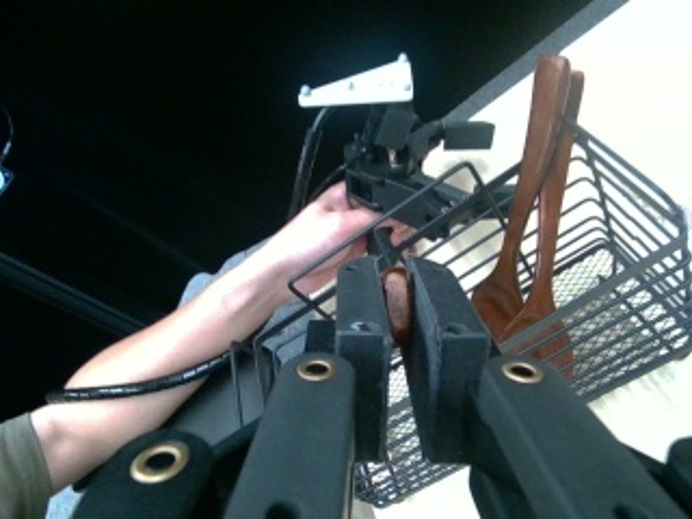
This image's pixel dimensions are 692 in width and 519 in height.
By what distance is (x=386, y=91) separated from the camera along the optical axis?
295 mm

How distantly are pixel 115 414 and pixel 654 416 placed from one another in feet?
1.264

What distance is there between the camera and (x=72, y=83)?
3.119 feet

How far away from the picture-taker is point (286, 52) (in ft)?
3.165

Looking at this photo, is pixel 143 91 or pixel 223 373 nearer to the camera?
pixel 223 373

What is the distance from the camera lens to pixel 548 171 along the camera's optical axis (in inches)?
8.83

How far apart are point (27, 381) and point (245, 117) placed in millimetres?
831

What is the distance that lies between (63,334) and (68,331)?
11 millimetres

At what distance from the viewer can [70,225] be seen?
3.667 ft

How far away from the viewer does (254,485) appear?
0.050 meters

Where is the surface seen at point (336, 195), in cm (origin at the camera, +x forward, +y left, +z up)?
(36.4, 0.8, 4.9)

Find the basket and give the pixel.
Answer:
(632, 282)

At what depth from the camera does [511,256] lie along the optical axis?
250 mm

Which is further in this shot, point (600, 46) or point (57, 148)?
point (57, 148)

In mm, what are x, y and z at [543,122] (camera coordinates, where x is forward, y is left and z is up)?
(212, -89, 62)

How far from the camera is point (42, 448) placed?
0.388m

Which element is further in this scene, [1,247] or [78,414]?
[1,247]

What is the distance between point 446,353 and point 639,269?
0.137 m
